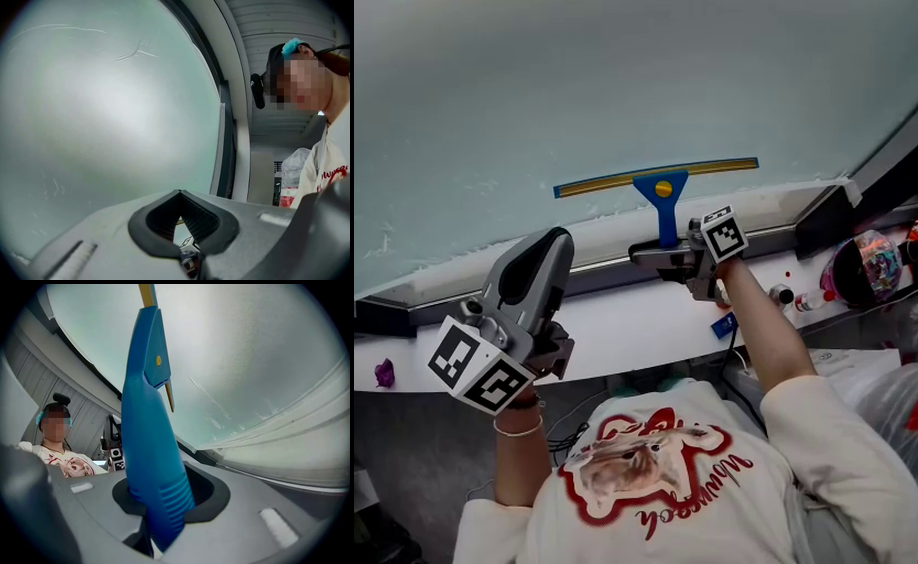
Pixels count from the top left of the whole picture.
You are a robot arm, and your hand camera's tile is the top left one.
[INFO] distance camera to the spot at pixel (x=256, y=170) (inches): 44
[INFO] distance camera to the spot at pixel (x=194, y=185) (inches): 16
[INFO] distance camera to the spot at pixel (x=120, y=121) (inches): 7
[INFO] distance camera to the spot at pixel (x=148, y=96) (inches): 9
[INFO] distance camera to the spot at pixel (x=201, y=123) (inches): 19
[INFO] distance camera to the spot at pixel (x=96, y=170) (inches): 5
